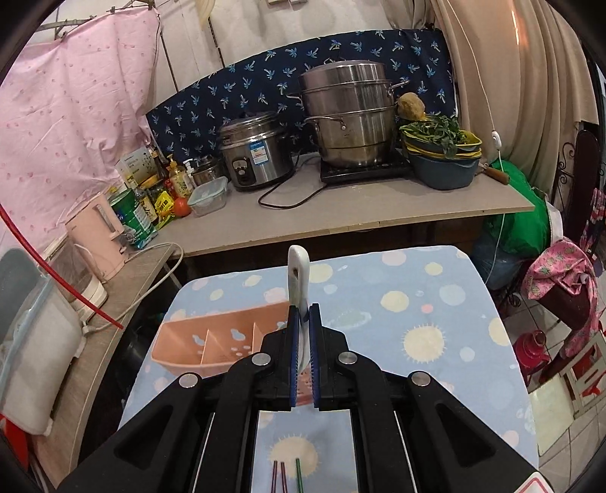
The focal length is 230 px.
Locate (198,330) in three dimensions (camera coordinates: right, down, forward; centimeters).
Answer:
(-13.3, 9.4, 26.2)

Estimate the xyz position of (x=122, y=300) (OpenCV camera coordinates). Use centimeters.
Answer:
(-46.2, 11.5, 45.4)

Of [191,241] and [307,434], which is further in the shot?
[191,241]

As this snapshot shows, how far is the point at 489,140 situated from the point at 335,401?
1.053 metres

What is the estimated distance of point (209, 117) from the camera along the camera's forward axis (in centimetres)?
89.4

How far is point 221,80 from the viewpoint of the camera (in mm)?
767

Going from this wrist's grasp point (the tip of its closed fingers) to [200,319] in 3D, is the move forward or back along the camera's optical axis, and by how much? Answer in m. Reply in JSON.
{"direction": "forward", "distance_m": 0.123}

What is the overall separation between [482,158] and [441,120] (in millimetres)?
511

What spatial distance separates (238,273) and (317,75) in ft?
1.857

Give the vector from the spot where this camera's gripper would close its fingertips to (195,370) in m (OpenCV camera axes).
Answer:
(-0.111, 0.079, 0.068)

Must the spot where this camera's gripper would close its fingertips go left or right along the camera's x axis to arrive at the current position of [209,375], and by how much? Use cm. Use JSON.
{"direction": "left", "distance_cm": 9.8}

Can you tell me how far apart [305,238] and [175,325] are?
376mm

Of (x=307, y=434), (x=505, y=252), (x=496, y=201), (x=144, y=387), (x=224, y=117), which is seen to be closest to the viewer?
(x=307, y=434)

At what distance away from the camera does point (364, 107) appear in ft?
1.729

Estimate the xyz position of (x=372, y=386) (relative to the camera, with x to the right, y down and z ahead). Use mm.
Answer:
(21, 40, 62)

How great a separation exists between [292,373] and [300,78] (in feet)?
2.472

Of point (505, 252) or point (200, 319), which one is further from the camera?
point (505, 252)

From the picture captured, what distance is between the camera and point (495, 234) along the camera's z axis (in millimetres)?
625

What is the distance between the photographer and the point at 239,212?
27.82 inches

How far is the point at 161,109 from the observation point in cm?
84.0

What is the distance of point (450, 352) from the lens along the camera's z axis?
26.4cm

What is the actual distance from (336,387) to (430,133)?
0.625 metres

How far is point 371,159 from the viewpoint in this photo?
638 mm

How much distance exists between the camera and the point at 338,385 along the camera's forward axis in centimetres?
6.8

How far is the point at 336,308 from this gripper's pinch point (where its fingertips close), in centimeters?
27.0

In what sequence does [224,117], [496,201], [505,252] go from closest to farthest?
[496,201]
[505,252]
[224,117]

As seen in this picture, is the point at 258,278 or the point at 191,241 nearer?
the point at 258,278
